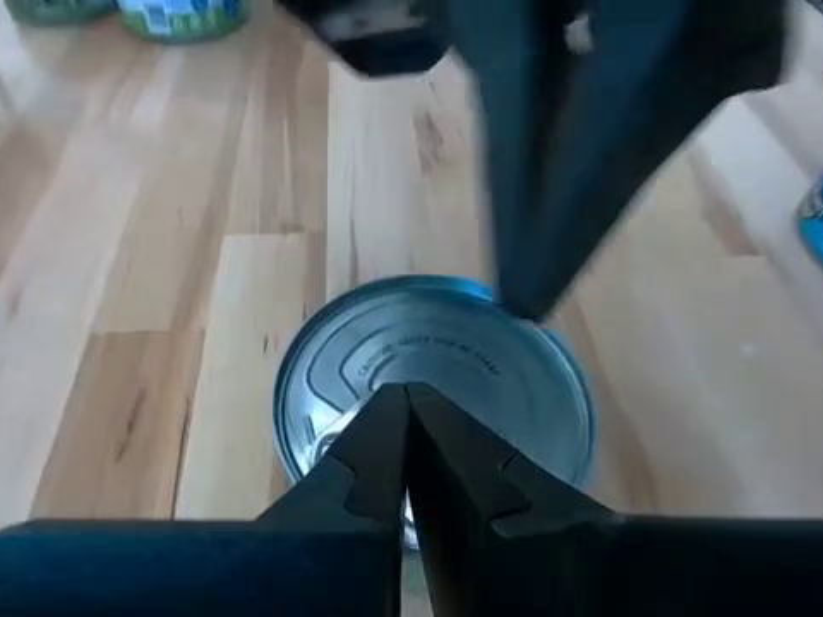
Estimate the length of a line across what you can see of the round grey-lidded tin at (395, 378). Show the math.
True span ≈ 7.6 cm
Edges: (278, 377), (583, 381)
Span in the image = √((583 − 278)² + (381 − 377)²) = 305 px
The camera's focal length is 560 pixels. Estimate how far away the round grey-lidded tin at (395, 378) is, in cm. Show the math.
Distance = focal length × true span ÷ span in the image = 560 × 7.6 ÷ 305 = 14.0 cm
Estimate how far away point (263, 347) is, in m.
0.199
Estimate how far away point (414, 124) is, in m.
0.284
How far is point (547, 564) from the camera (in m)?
0.046
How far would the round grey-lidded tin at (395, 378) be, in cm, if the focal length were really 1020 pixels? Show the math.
Distance = focal length × true span ÷ span in the image = 1020 × 7.6 ÷ 305 = 25.4 cm
